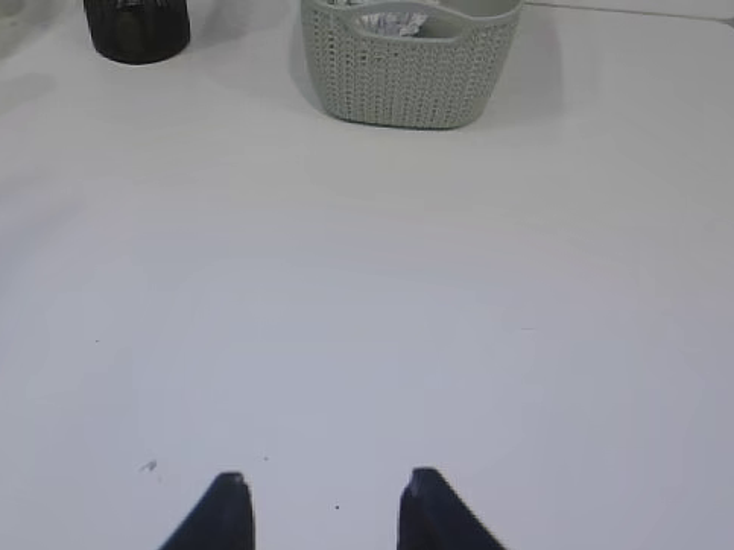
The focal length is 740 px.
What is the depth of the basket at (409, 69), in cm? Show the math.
Real size: about 13.4 cm
Edge pixels: (307, 65), (503, 65)
Size in pixels = 503 - 307 = 196 px
Depth = focal length * real size / size in pixels = 740 * 13.4 / 196 = 50.6 cm
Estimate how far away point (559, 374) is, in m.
0.41
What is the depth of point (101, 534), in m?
0.35
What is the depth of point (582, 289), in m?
0.45
